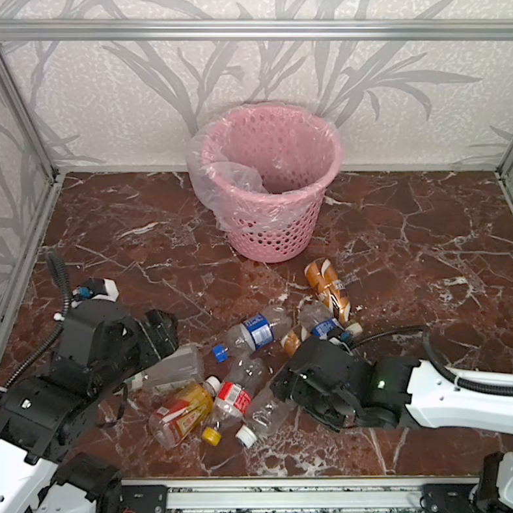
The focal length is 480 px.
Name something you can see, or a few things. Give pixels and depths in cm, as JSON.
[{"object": "clear bottle blue cap", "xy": [260, 331], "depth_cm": 89.4}, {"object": "clear plastic bin liner", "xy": [250, 163], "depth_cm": 108.7}, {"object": "pink perforated plastic bin", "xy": [267, 168], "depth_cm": 111.0}]
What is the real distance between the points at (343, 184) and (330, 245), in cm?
19.6
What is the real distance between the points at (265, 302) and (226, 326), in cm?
9.5
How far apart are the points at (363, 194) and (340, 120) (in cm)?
19.4
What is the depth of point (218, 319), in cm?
97.3
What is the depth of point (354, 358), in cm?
64.0
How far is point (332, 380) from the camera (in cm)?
63.3
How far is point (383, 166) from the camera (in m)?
1.284
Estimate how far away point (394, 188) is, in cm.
121.1
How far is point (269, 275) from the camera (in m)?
1.039
